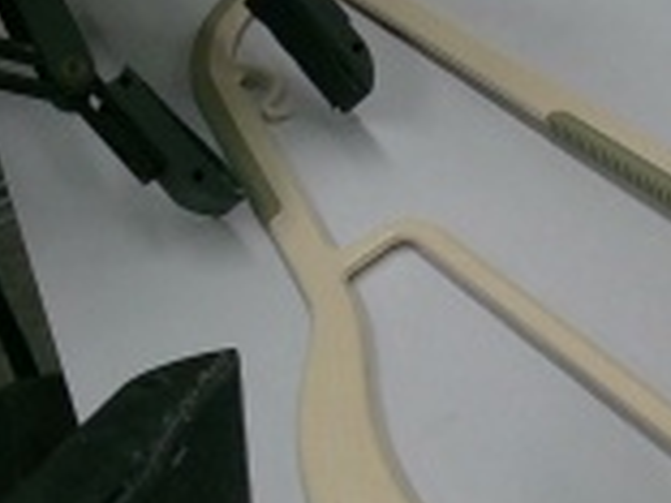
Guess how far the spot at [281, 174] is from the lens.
It's 0.261 meters away.

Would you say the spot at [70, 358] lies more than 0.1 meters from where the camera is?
Yes.

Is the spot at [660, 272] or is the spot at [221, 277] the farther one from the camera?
Farther: the spot at [221, 277]

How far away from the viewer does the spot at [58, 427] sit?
The depth is 0.362 meters.

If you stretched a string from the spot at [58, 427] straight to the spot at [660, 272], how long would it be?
Around 0.243 meters.

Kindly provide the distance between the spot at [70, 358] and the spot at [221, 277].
Around 0.041 meters.

